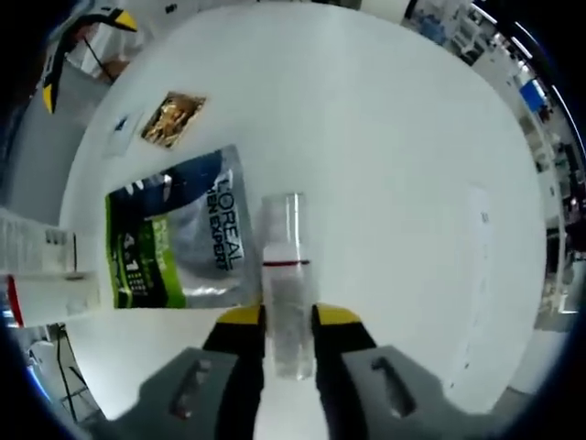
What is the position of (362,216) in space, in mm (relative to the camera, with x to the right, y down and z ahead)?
(53, -2, 136)

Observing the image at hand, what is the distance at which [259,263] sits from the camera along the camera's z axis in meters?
0.127

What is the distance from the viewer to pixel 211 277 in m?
0.123

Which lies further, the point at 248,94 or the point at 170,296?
the point at 248,94

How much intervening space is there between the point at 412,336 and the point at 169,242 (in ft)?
0.706

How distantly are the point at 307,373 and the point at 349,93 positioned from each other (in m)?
0.235

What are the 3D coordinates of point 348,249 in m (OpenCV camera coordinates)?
(0.041, 0.022, 0.131)

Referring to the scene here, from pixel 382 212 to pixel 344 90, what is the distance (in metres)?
0.128

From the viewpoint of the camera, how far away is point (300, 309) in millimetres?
101

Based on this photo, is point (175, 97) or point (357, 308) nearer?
point (357, 308)

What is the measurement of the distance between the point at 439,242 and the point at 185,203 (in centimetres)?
21.5

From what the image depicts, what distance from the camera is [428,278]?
0.420 ft

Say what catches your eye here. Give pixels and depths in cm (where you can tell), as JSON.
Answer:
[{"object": "green sachet", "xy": [177, 243], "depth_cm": 12.5}, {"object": "clear bottle", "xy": [287, 289]}]

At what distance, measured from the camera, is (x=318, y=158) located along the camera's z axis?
143 millimetres

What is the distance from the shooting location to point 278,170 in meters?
0.140

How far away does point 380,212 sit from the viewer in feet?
0.448

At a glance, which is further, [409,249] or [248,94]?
[248,94]

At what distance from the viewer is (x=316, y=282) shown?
4.99 inches
